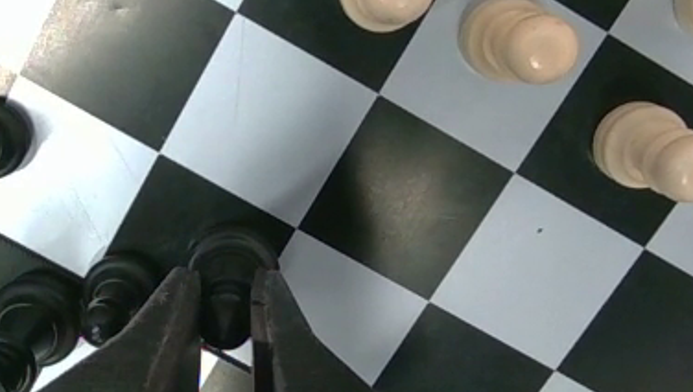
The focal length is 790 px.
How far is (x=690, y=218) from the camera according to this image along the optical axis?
167 millimetres

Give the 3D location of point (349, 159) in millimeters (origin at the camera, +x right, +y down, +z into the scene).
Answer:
(0, -7, 158)

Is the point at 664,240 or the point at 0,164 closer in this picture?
the point at 0,164

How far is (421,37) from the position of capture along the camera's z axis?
15.3 cm

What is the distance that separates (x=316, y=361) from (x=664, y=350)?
4.08 inches

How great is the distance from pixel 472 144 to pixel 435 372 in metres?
0.050

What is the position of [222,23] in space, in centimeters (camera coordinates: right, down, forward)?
(-2.4, -3.3, 15.0)

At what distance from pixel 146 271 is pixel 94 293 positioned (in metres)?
0.011

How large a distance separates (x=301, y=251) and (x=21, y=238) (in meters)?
0.058

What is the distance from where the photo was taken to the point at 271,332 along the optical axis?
0.353 feet

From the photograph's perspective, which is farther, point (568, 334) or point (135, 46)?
point (568, 334)

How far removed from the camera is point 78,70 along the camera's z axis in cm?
15.0

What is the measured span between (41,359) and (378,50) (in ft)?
0.295

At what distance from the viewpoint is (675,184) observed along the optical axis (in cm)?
13.7

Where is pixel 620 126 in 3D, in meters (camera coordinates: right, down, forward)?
(0.050, -0.013, 0.154)

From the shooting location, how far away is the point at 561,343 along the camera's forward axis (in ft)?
0.565

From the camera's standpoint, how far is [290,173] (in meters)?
0.158

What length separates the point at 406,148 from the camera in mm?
159

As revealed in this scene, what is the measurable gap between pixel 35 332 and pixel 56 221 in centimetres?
2.3

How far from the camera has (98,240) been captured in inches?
6.26
